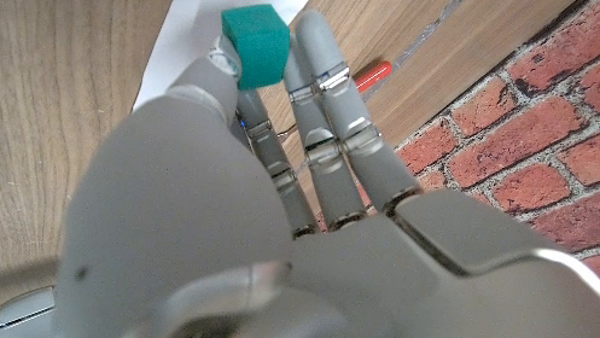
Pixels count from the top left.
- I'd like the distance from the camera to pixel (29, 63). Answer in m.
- approx. 0.131 m
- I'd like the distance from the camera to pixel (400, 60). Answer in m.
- approx. 0.320 m
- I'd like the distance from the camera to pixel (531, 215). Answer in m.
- approx. 0.469 m
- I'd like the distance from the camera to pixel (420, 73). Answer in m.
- approx. 0.372 m
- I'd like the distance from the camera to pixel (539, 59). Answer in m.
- approx. 0.453 m
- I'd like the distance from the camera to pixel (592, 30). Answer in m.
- approx. 0.418 m
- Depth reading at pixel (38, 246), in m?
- approx. 0.262 m
